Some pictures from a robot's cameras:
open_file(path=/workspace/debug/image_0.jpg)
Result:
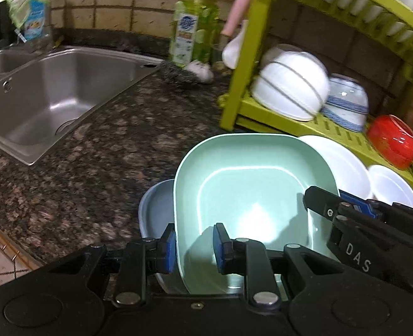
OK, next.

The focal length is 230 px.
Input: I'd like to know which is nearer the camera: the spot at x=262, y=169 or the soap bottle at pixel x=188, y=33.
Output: The spot at x=262, y=169.
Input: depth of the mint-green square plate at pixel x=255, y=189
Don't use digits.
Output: Seven inches.
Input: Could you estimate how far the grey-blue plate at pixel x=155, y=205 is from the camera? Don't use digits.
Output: Eight inches.
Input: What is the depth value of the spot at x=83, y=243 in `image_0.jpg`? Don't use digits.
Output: Eight inches.
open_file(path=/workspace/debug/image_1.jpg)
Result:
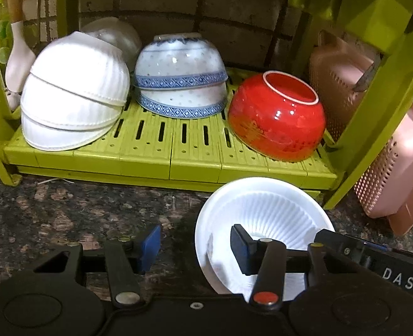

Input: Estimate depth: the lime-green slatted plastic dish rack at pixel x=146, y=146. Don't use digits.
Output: Nine inches.
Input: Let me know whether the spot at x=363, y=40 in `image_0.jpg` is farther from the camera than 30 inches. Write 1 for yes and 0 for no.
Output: 0
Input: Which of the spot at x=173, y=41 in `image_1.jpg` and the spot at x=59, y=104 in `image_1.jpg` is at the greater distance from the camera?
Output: The spot at x=173, y=41 in `image_1.jpg`.
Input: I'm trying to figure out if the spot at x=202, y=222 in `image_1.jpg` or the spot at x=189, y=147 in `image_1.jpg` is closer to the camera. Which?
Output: The spot at x=202, y=222 in `image_1.jpg`.
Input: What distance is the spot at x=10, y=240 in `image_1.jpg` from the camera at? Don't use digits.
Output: Seven inches.
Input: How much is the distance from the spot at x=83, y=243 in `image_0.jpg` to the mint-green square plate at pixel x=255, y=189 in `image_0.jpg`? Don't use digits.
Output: Seven inches.
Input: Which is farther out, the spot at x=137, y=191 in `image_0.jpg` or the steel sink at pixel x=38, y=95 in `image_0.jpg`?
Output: The steel sink at pixel x=38, y=95 in `image_0.jpg`.
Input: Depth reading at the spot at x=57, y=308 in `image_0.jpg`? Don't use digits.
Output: Two inches.
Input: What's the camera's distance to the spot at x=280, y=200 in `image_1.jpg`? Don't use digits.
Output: Nine inches.
